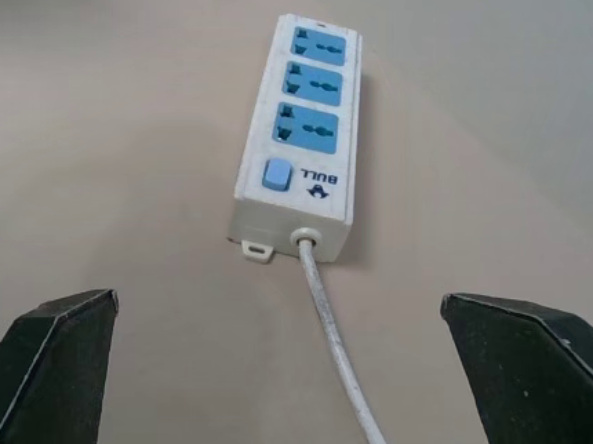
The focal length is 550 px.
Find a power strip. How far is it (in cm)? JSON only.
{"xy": [295, 181], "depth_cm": 25.9}
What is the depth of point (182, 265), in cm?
26.4
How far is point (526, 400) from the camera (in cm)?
7.7
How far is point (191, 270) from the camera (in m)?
0.263
